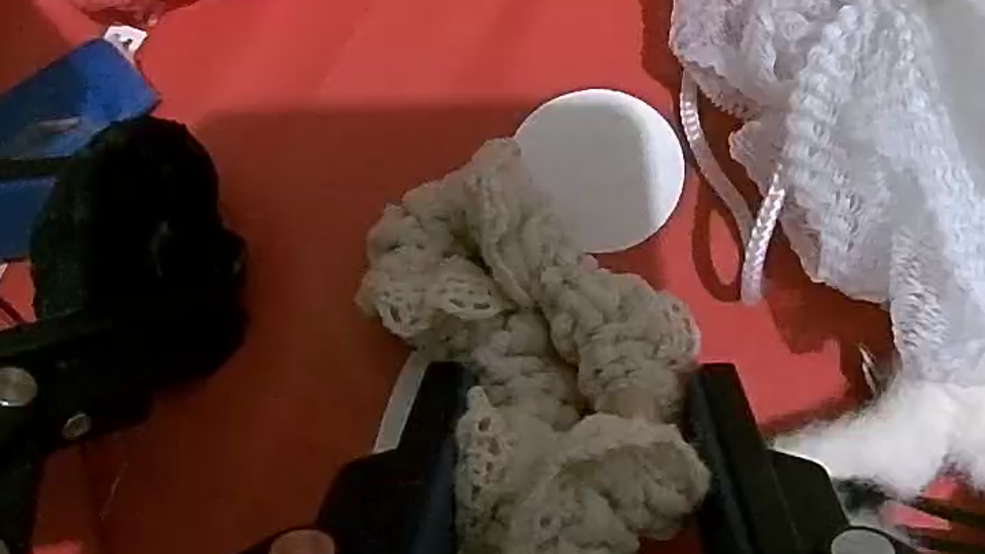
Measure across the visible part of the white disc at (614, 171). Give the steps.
Real size ≈ 3.2 cm
Endpoints: (561, 95), (657, 233)
Size in pixels = √((657 - 561)² + (233 - 95)²) = 168 px
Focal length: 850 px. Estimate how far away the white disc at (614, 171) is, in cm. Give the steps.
Depth = focal length × real size / size in pixels = 850 × 3.2 / 168 = 16.2 cm
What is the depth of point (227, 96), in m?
0.166
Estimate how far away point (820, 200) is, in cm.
11.1
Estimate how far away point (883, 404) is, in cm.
11.9
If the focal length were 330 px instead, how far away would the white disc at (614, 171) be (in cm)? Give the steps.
Depth = focal length × real size / size in pixels = 330 × 3.2 / 168 = 6.3 cm
